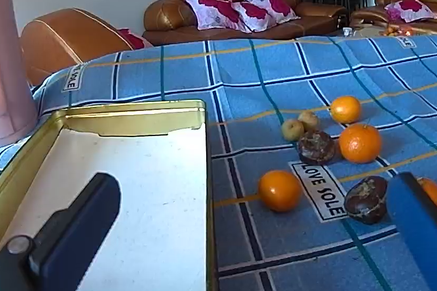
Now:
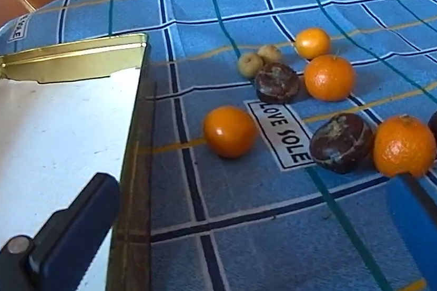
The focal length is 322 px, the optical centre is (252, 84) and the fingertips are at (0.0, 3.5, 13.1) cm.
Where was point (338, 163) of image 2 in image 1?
[367, 216]
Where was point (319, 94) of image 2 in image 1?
[351, 157]
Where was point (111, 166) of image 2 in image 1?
[181, 217]
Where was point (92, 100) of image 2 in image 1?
[154, 156]
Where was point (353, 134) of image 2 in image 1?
[379, 194]
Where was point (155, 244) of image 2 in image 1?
[222, 278]
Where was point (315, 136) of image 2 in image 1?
[349, 195]
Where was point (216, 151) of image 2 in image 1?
[268, 206]
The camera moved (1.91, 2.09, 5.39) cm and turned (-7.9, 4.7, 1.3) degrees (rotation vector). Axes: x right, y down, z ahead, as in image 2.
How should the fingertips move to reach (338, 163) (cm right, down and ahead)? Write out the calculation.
Match in image 1: (367, 216)
Lens distortion: too large to triangulate
Depth ≈ 19.0 cm
Right of the camera ≈ 5.3 cm
Down from the camera ≈ 4.9 cm
Offset = (right, down, depth) - fingertips = (5.3, 4.9, 19.0) - (0.0, 3.5, 13.1) = (5.3, 1.4, 5.9) cm
Between the fingers? no
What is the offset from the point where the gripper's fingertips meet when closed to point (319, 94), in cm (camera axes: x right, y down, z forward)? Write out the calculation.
Match in image 1: (351, 157)
Lens distortion: too large to triangulate
Depth ≈ 27.7 cm
Right of the camera = (x - centre x) × depth / focal length = (319 - 252) × 27.7 / 322 = 5.8 cm
Down from the camera = (y - centre y) × depth / focal length = (94 - 84) × 27.7 / 322 = 0.9 cm
Offset = (right, down, depth) - fingertips = (5.8, 0.9, 27.7) - (0.0, 3.5, 13.1) = (5.8, -2.6, 14.6) cm
Between the fingers? no
